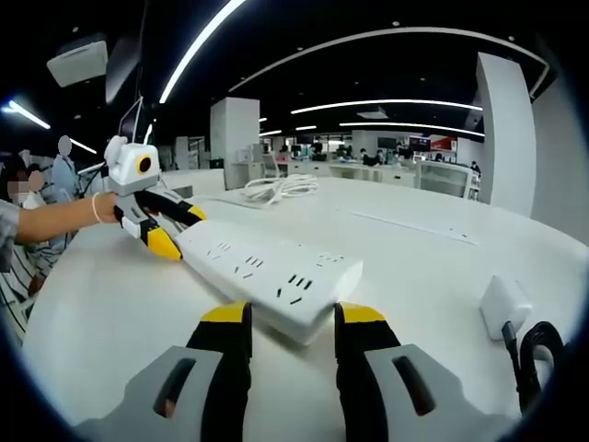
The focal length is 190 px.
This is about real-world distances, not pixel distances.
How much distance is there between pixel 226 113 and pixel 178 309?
15.684 ft

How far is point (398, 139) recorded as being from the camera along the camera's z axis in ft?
14.199

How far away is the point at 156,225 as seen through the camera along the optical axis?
19.7 centimetres

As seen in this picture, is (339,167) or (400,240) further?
(339,167)

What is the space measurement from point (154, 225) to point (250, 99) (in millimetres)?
5050

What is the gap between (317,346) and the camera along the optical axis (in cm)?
11.0

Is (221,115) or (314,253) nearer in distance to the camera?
(314,253)

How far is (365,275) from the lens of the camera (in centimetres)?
18.4

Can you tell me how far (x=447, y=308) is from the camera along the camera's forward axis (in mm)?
120

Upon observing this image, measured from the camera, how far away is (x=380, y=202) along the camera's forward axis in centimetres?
47.6

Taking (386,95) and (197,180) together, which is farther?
(386,95)

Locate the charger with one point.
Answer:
[503, 305]

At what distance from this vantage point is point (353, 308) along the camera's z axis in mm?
93

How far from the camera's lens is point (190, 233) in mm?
215

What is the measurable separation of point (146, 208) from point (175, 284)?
163 millimetres

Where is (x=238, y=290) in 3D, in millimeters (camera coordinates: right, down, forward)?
(-41, 53, 136)

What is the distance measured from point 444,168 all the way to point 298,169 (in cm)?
228.0

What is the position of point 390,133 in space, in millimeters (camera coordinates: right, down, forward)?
(2667, -2357, 4448)
